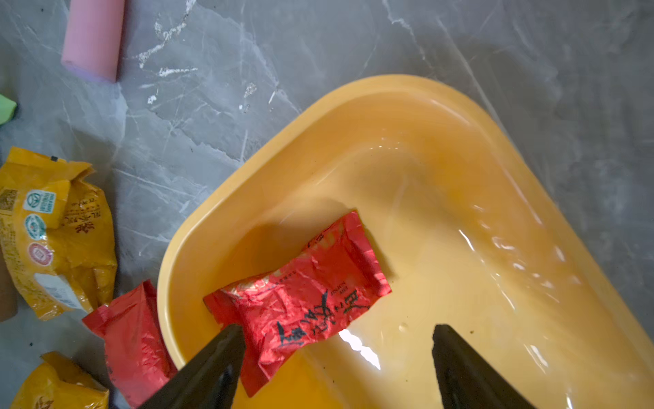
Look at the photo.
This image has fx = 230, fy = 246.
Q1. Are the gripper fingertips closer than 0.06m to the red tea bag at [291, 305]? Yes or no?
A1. Yes

